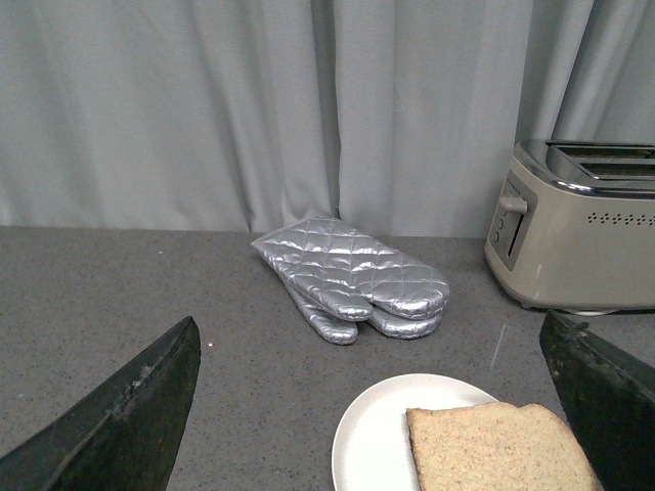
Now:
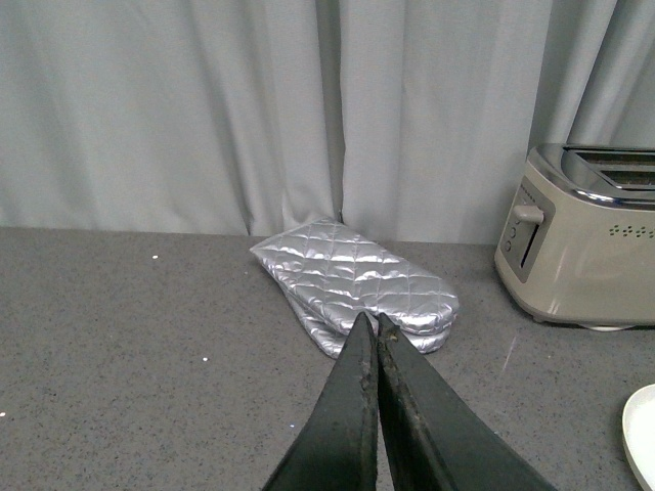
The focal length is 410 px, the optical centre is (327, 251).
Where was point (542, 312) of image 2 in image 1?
[529, 298]
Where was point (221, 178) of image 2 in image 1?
[223, 176]
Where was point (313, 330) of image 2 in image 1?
[312, 317]
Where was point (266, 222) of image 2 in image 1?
[266, 218]
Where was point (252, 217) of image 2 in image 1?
[252, 214]
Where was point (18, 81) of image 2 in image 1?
[31, 86]
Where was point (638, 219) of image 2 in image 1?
[614, 206]
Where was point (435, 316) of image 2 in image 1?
[427, 301]
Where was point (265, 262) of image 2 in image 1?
[266, 255]
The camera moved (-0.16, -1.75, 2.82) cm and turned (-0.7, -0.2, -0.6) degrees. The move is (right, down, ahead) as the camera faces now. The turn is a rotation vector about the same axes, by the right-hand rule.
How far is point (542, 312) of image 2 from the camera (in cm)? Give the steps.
In image 1: (529, 298)
Lens distortion: small
With the camera's turn undone = (529, 298) rotated by (0.7, 0.2, 0.6) degrees = (530, 295)
Parallax in y = 295 - 312 = -17 px
Pixels from centre = 295 - 251 = 44 px
Depth = (focal length * move down - pixels from centre * move ahead) / parallax = (410 * (-1.75) - 44 * 2.82) / (-17) = (-717.5 - 124.08) / (-17) = -841.58 / (-17) = 49.5 cm
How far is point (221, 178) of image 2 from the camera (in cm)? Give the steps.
In image 1: (223, 176)
Lens distortion: small
With the camera's turn undone = (223, 176) rotated by (0.7, 0.2, 0.6) degrees = (225, 170)
Parallax in y = 170 - 178 = -8 px, too small to triangulate
Depth by eye: about 61.4 cm
